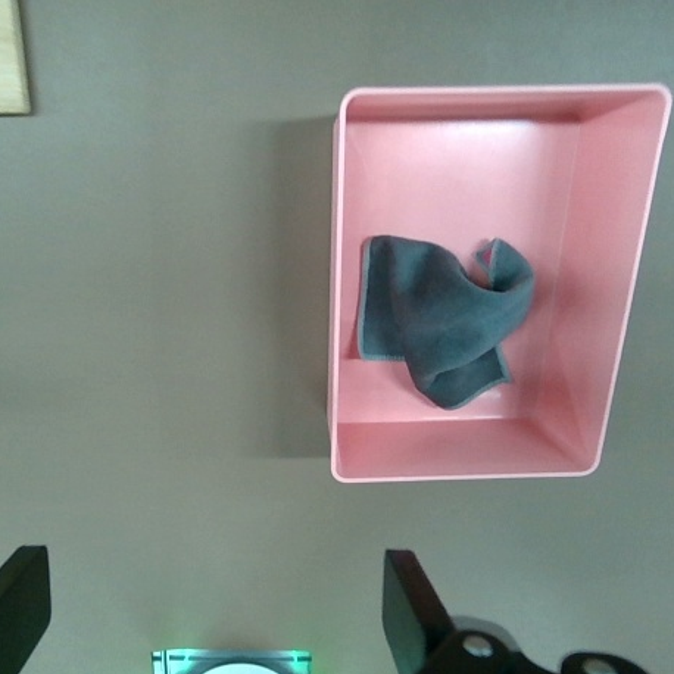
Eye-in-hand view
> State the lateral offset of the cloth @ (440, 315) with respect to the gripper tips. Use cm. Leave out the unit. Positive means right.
+17.9
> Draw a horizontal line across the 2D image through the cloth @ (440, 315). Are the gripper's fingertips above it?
no
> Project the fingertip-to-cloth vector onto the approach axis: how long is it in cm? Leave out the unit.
36.0
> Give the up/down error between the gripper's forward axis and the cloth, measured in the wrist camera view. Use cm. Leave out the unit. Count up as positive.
+5.5
